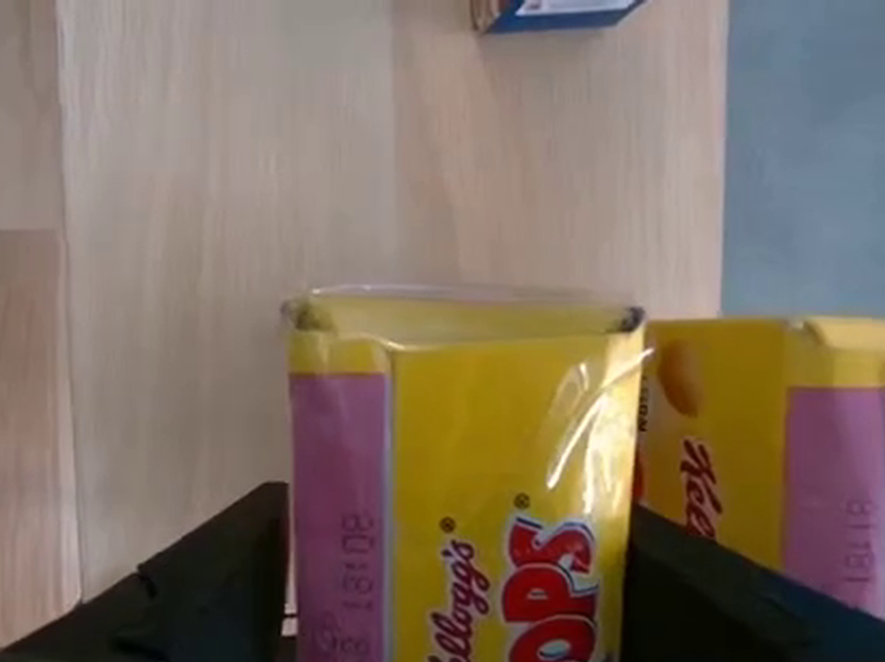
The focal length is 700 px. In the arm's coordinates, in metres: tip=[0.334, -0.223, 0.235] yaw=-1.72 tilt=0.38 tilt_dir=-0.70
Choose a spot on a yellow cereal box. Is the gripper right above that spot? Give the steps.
Yellow cereal box: pixel (467, 391)
Where the gripper would land: (436, 507)
Offset right in the image ≈ -0.007 m (measured parallel to the ground, though from here the point appears right of the landing spot)
Offset up in the image ≈ 0.019 m
Image right, in the arm's axes = (cos(yaw), sin(yaw)) = (cos(-1.72), sin(-1.72)) = (-0.149, -0.989)
Image up, in the arm's axes = (-sin(yaw), cos(yaw)) = (0.989, -0.149)
Move = offset right × image right + offset up × image up = -0.007 × (-0.149, -0.989) + 0.019 × (0.989, -0.149) = (0.020, 0.004) m
Goal = tip + move = (0.334, -0.223) + (0.020, 0.004) = (0.354, -0.219) m
Distance to move = √(0.020² + 0.004²) = 0.02040 m
Lined up (within 0.02 m)? 0.02040 ≥ 0.02, so no
